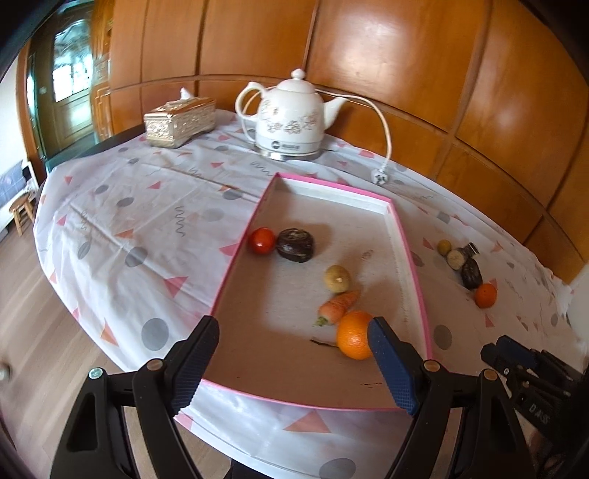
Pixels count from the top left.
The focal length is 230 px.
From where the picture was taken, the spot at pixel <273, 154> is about 434 mm away.
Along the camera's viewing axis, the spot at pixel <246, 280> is 218 mm out.
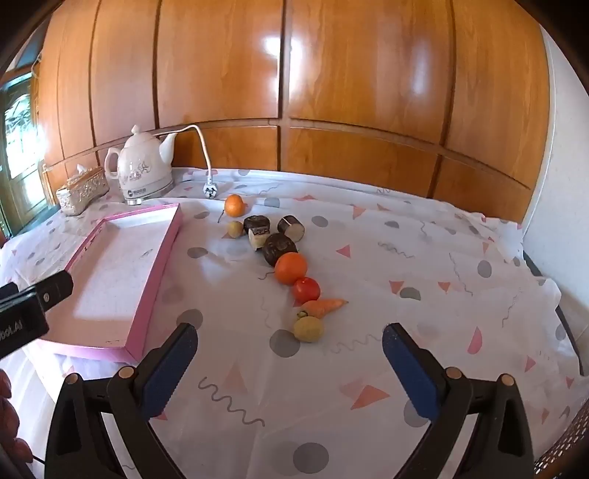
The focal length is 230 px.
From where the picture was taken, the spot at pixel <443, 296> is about 259 mm away.
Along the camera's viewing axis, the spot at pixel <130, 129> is 511 mm out.
